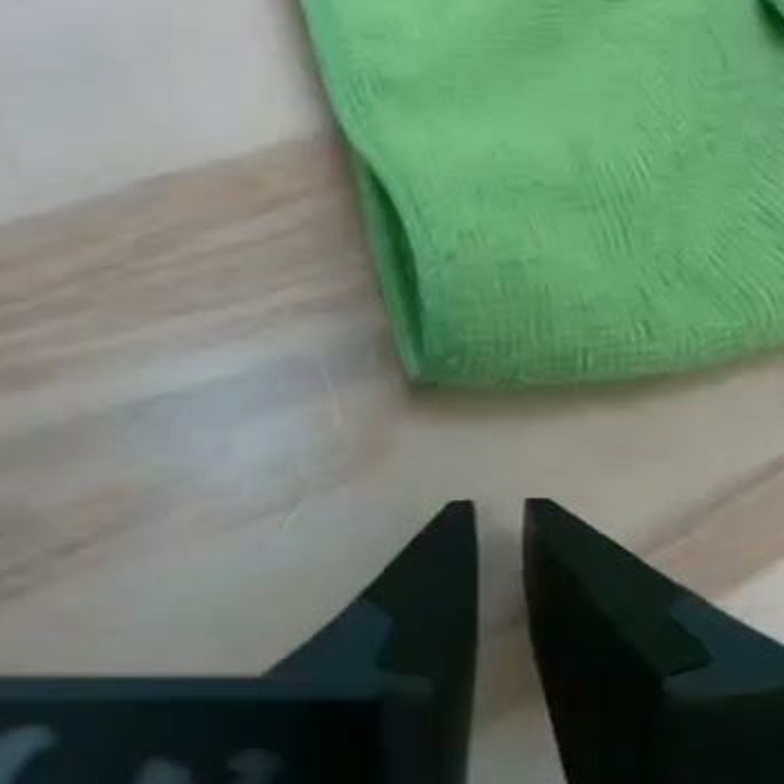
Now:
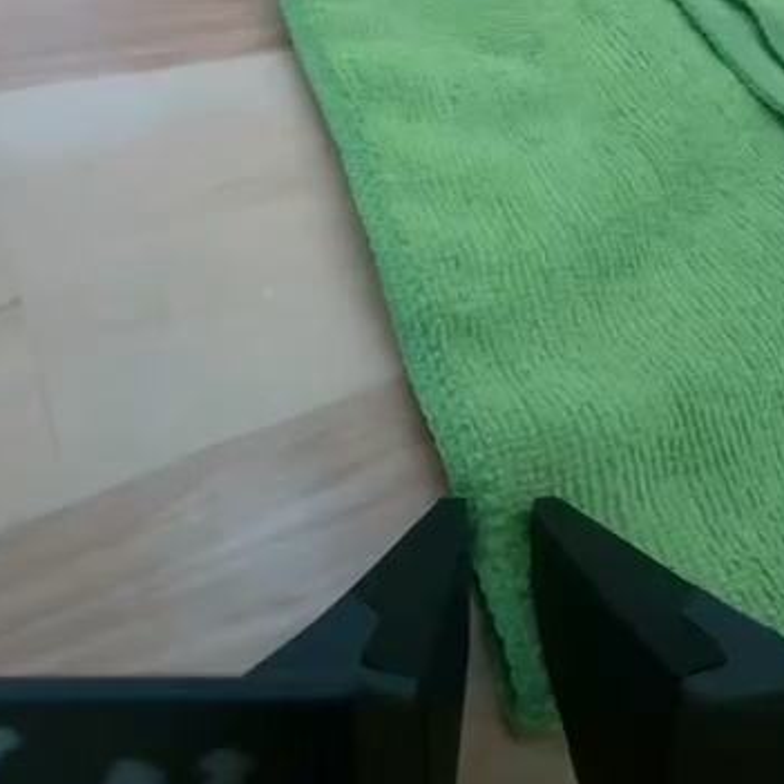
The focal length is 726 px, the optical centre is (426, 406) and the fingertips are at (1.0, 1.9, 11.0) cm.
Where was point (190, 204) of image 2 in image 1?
out of view
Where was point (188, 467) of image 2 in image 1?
[137, 193]
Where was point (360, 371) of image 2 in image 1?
[289, 125]
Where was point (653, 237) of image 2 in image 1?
[570, 20]
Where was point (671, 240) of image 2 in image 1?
[587, 22]
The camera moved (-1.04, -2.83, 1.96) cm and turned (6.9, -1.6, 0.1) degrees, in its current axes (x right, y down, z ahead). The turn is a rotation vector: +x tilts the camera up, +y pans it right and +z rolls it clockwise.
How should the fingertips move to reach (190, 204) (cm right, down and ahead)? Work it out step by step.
Match in image 1: out of view, so can't triangulate
Depth by eye ~ 12.3 cm
Right of the camera = (x - centre x) * depth / focal length = (190 - 426) * 12.3 / 726 = -4.0 cm
Down from the camera = (y - centre y) * depth / focal length = (204 - 406) * 12.3 / 726 = -3.4 cm
From the fingertips = (right, down, depth) - fingertips = (-4.0, -3.4, 12.3) - (1.0, 1.9, 11.0) = (-5.0, -5.3, 1.3) cm
If I closed now, would that point be between the fingertips? no
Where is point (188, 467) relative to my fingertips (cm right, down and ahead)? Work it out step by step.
Match in image 1: (137, 193)
Lens distortion: small
With the camera's turn undone = (137, 193) rotated by (-6.9, 1.6, -0.1) degrees = (167, 287)
Parallax in y = 287 - 467 = -180 px
Pixels from centre = 287 - 406 = -119 px
Depth = (focal length * move down - pixels from centre * move ahead) / parallax = (726 * (-2.83) - (-119) * 1.96) / (-180) = (-2054.58 - (-233.24)) / (-180) = -1821.34 / (-180) = 10.1 cm
Right of the camera = (x - centre x) * depth / focal length = (188 - 426) * 10.1 / 726 = -3.3 cm
Down from the camera = (y - centre y) * depth / focal length = (467 - 406) * 10.1 / 726 = 0.8 cm
From the fingertips = (right, down, depth) - fingertips = (-3.3, 0.8, 10.1) - (1.0, 1.9, 11.0) = (-4.3, -1.1, -0.9) cm
If I closed now, would that point be between the fingertips? maybe
